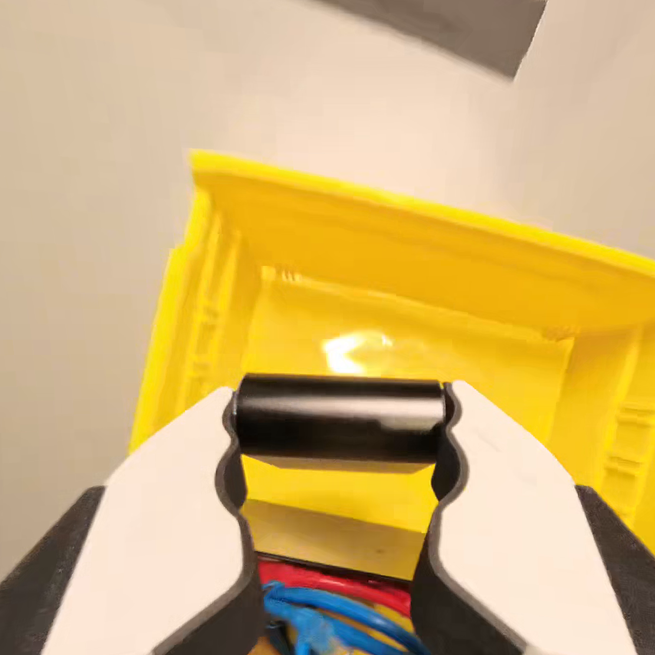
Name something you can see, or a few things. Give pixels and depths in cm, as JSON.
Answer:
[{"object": "black switch", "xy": [339, 426], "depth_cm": 11.2}, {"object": "open yellow bin", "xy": [472, 247], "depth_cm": 19.6}]

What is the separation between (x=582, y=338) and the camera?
0.860 ft

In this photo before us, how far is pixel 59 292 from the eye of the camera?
0.907 feet

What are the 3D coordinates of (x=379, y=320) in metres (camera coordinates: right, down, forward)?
(0.031, 0.001, 0.275)

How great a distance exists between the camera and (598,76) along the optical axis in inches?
11.63

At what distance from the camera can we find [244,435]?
11.5cm

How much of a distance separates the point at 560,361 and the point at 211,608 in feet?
0.850

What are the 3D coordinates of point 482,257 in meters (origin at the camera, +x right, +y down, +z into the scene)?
(0.064, -0.025, 0.200)

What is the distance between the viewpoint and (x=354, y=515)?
25.7 centimetres

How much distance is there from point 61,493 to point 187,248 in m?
0.179

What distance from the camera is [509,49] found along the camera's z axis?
29.7 centimetres

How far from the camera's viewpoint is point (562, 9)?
0.984 feet

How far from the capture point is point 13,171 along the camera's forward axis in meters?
0.284
